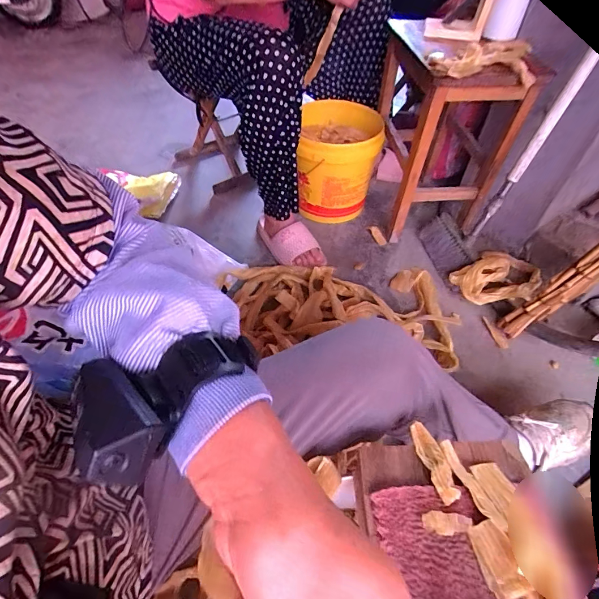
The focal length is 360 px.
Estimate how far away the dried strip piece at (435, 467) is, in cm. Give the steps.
Endpoints: (413, 423), (455, 502)
Physical size ≈ 8.1 cm
Apparent size = √((455 - 413)² + (502 - 423)²) = 89 px
Distance from the camera = focal length · physical size / apparent size = 360 · 8.1 / 89 = 32.8 cm
